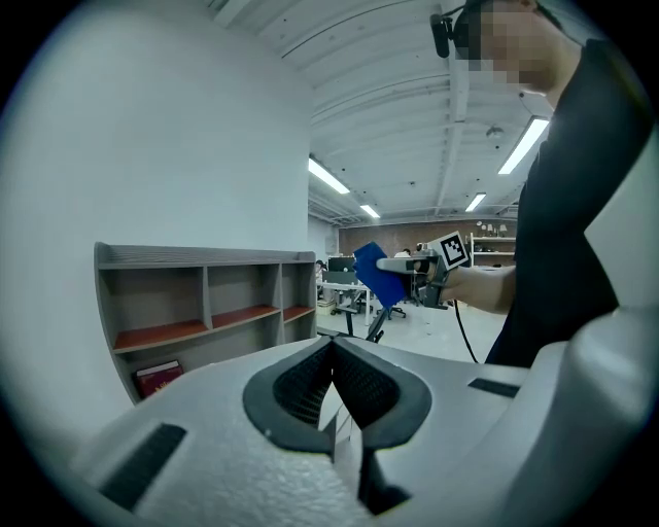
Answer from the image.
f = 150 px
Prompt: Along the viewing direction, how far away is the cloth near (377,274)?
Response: About 1.1 feet from the camera.

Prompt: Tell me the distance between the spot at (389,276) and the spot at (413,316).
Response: About 11.4 feet, straight-line.

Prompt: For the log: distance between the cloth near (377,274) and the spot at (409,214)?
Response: It comes to 16.3 feet.

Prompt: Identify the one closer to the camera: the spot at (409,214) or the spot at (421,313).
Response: The spot at (421,313) is nearer the lens.

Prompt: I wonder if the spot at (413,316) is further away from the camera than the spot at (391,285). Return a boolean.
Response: true

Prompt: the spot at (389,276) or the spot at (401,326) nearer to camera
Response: The spot at (389,276) is closest.

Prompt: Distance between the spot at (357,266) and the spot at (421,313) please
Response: About 12.3 feet.

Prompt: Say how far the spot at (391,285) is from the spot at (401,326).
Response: roughly 9.5 feet

